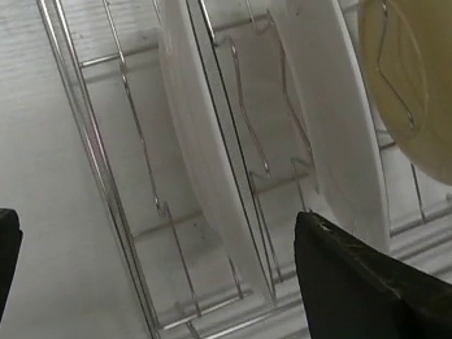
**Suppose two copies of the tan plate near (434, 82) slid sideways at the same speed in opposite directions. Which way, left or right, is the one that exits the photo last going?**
left

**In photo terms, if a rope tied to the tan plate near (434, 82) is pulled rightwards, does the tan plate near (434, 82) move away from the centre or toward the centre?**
away from the centre

